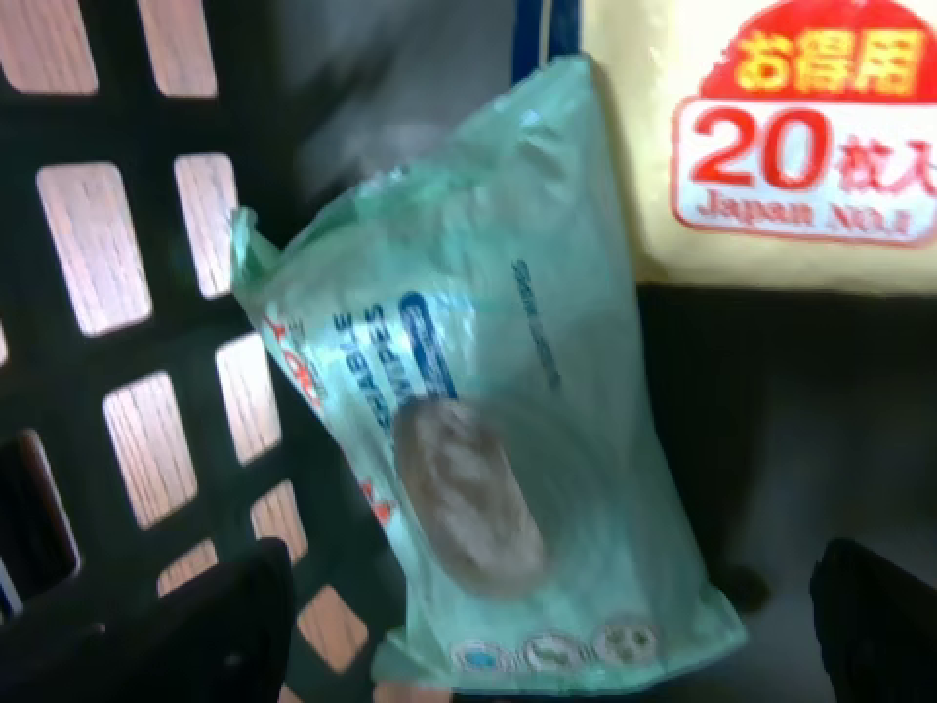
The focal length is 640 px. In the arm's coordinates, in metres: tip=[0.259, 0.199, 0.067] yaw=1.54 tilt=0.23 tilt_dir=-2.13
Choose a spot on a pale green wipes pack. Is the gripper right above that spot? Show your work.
Pale green wipes pack: pixel (440, 305)
Going straight down, the gripper lands at: (560, 513)
Gap right in the image ~ -0.019 m
Gap up in the image ~ 0.037 m
Image right, in the arm's axes = (cos(yaw), sin(yaw)) = (cos(1.54), sin(1.54)) = (0.031, 1.000)
Image up, in the arm's axes = (-sin(yaw), cos(yaw)) = (-1.000, 0.031)
Move = gap right * image right + gap up * image up = -0.019 * (0.031, 1.000) + 0.037 * (-1.000, 0.031) = (-0.038, -0.018) m
New position = tip + move = (0.259, 0.199) + (-0.038, -0.018) = (0.221, 0.181) m
Distance to move = sqrt((-0.038)**2 + (-0.018)**2) = 0.042 m
Lined up (within 0.02 m)? 0.042 >= 0.02, so no
